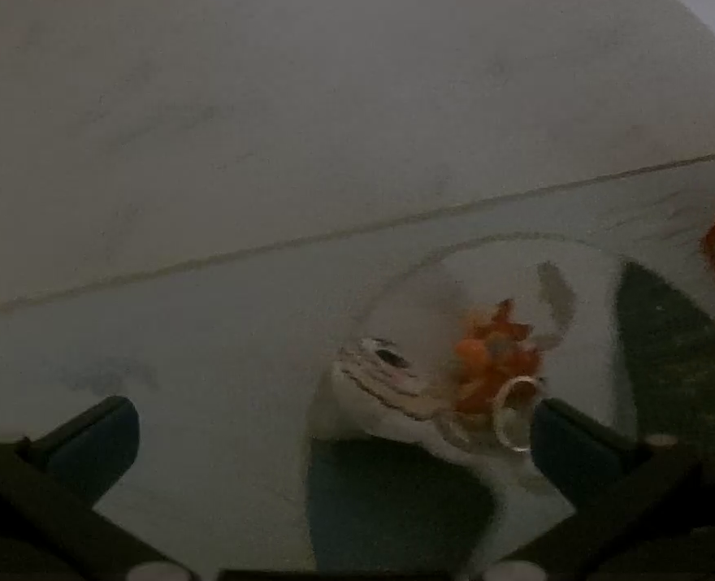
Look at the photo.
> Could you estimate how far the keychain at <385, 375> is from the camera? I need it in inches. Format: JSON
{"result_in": 7.2}
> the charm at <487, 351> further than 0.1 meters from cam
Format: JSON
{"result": true}
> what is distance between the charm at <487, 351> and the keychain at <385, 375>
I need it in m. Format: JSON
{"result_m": 0.054}
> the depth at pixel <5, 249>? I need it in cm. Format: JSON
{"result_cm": 21.0}
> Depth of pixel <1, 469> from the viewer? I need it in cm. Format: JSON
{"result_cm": 7.9}
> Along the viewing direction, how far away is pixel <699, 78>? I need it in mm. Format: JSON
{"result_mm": 403}
